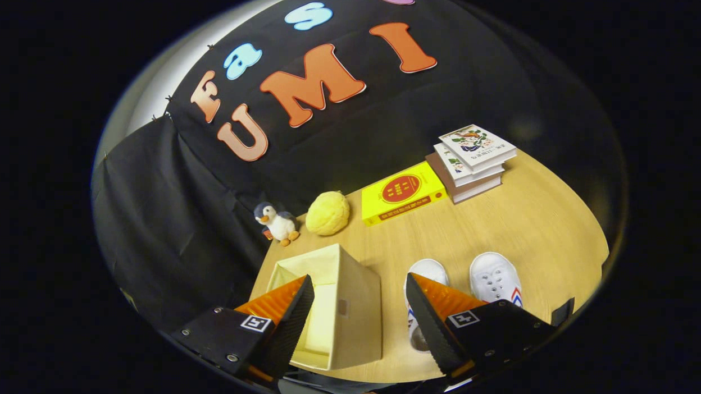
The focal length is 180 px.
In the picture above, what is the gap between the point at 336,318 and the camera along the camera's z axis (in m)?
0.190

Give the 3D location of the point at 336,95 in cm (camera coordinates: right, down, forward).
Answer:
(-5.7, -44.7, 60.8)

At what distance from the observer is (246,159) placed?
0.833 metres

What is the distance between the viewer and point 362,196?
0.636 metres

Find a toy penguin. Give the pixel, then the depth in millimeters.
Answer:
[276,221], 711 millimeters

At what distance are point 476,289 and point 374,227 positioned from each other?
0.358m

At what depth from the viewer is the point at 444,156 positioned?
1.680 ft

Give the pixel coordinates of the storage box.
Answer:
(351, 307)

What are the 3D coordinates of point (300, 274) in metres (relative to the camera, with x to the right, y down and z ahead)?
(-0.121, 0.210, 0.393)

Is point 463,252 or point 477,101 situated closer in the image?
point 463,252

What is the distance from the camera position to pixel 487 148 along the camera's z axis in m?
0.379

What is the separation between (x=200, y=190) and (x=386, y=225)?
42.11 inches

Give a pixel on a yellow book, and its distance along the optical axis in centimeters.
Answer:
[403,192], 52.9 centimeters

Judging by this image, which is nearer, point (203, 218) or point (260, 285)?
point (260, 285)

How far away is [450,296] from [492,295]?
7.81 inches

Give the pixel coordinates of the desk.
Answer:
(497, 229)

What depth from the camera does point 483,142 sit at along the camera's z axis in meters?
0.411

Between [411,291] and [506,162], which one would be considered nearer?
[411,291]

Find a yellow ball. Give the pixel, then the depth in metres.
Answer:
[328, 212], 0.578 metres

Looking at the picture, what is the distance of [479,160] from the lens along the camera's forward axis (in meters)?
0.366

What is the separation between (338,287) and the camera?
0.237 meters

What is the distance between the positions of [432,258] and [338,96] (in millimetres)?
687
